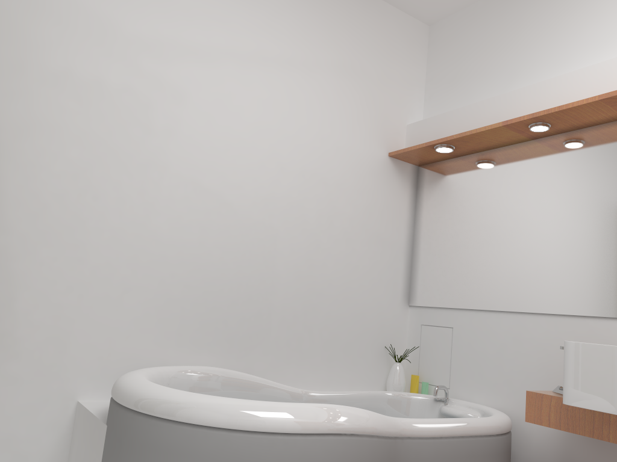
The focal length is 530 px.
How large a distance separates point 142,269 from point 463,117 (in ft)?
6.25

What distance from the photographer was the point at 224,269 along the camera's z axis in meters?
2.58

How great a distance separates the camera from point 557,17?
2770mm

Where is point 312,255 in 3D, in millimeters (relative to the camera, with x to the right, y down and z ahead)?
(21, 135, 2882)

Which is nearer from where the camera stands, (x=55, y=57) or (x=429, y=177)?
(x=55, y=57)

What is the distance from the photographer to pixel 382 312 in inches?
124

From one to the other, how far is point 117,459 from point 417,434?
1062 millimetres

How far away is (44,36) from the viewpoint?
7.18 ft

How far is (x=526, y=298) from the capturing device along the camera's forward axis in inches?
104

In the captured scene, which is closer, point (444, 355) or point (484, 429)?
point (484, 429)

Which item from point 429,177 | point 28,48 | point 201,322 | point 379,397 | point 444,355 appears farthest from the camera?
point 429,177

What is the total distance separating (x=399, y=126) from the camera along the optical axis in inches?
131

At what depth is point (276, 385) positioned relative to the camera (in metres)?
2.46

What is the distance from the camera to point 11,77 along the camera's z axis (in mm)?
2108

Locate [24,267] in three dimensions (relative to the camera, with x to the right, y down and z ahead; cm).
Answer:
(-111, 14, 209)

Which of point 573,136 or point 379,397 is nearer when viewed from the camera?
point 573,136

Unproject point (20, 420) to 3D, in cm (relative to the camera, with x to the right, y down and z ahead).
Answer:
(-110, 72, 204)

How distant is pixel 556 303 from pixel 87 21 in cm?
246

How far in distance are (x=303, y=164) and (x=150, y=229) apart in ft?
3.01

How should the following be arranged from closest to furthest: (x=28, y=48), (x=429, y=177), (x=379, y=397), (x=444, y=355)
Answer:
1. (x=28, y=48)
2. (x=379, y=397)
3. (x=444, y=355)
4. (x=429, y=177)

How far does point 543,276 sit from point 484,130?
0.78 meters

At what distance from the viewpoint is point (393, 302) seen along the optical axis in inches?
126

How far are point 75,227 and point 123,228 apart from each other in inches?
7.8
